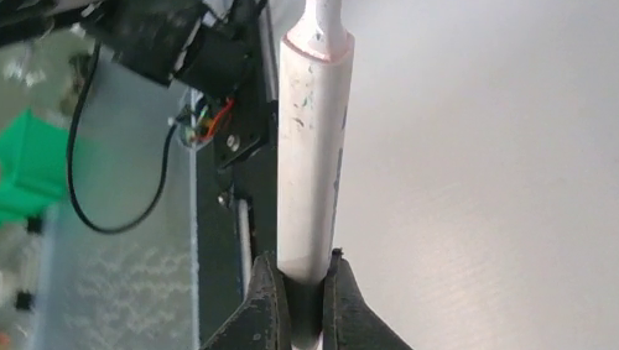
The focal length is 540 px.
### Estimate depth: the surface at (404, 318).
33.5cm

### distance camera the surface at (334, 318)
9.6cm

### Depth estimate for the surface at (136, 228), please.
60.6cm

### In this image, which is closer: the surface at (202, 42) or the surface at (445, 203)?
The surface at (445, 203)

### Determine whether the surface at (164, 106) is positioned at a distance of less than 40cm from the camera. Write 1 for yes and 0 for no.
0

